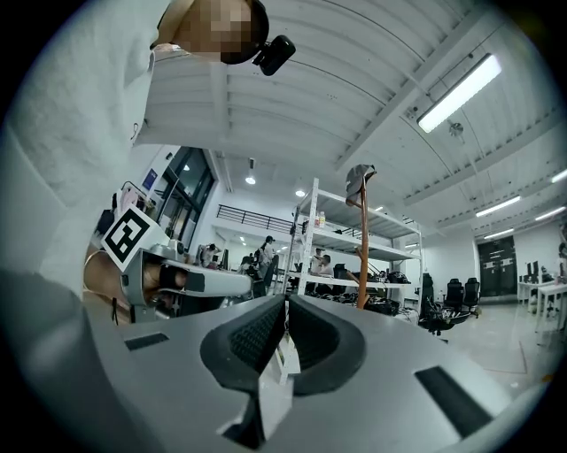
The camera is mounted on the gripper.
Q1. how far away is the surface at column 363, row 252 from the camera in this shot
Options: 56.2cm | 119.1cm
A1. 56.2cm

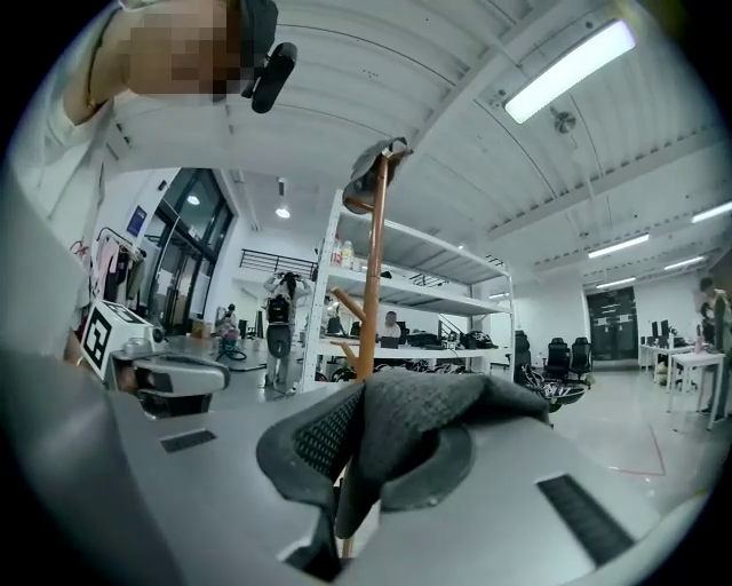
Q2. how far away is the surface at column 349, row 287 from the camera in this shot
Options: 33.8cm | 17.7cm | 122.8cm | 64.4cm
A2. 122.8cm

